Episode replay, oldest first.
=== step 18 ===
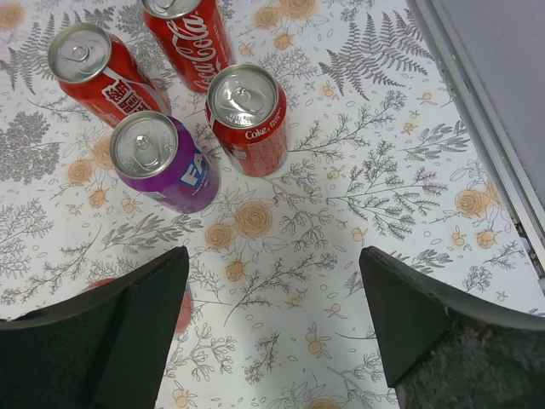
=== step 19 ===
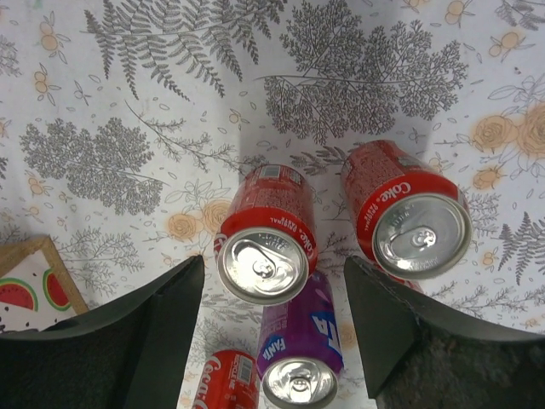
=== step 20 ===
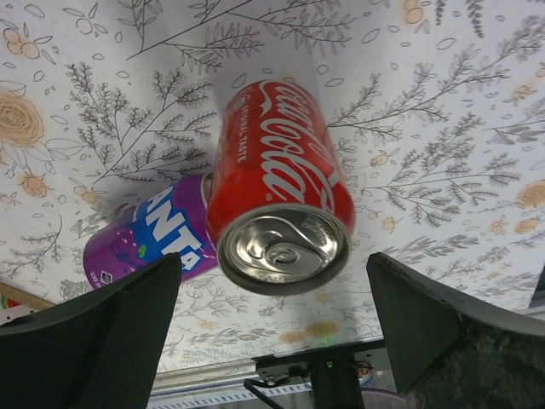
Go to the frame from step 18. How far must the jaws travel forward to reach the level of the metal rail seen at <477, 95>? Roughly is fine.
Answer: 0.25 metres
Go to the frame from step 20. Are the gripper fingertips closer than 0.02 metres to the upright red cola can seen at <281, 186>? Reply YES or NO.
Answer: NO
